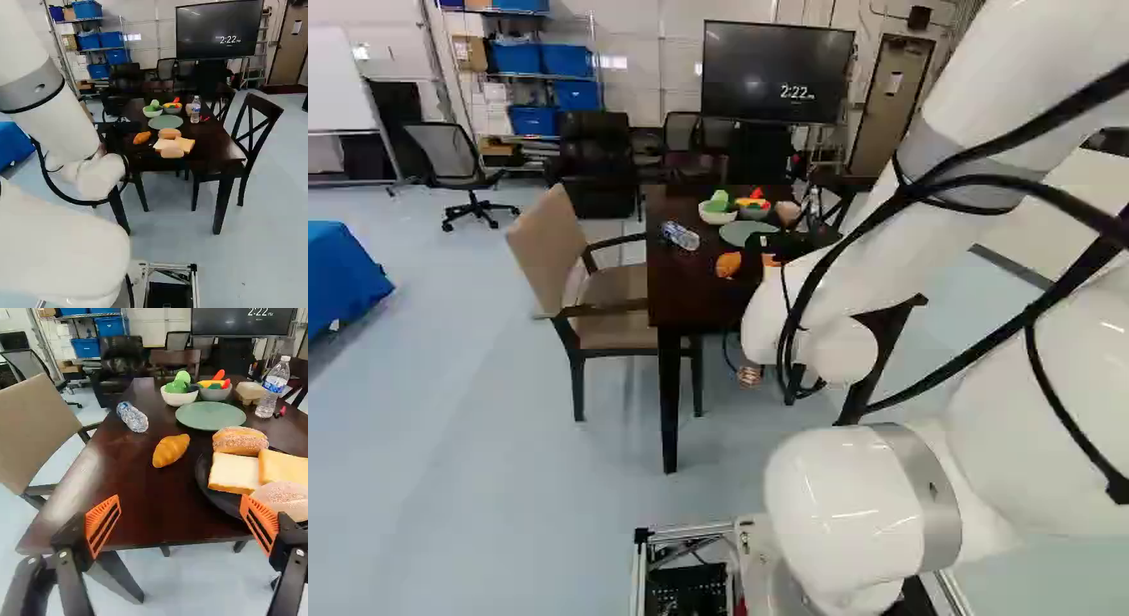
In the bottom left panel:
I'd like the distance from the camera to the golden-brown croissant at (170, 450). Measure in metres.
It's roughly 0.356 m from the lens.
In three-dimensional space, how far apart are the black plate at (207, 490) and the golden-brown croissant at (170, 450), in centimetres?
About 12.7 cm, straight-line.
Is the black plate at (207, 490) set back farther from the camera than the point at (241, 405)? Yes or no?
no
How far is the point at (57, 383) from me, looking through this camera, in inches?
Somewhere near 101.7 in.
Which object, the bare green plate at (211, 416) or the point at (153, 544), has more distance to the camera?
Looks like the bare green plate at (211, 416).
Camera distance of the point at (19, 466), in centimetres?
That's 58.5 cm.
